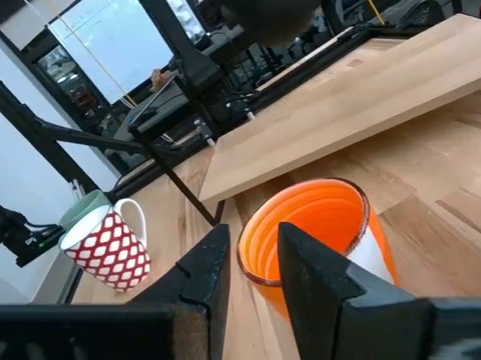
If arms enter from the left and right edges of the photo and the nearer arm always does the grasp, should the right arm take the red mug at <100, 243>?
No

As the camera sees it, on which side, left or right, is the red mug at <100, 243> free to be touched without a sideways swipe also catching the orange mug at <323, 205>?
Left

If this image were spun half a turn, would the gripper appear right of the orange mug at <323, 205>?
Yes

